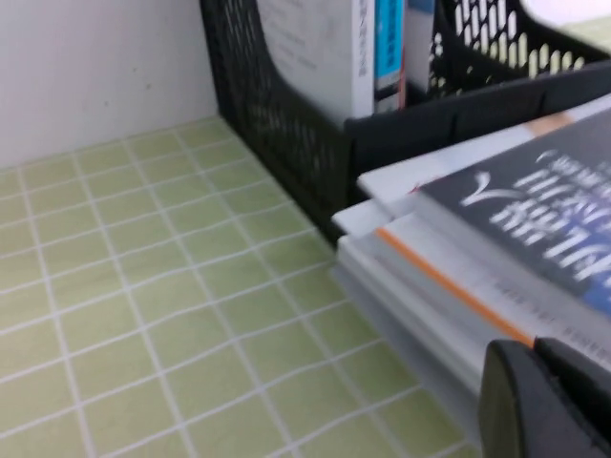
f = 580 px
Is there a book in this image?
yes

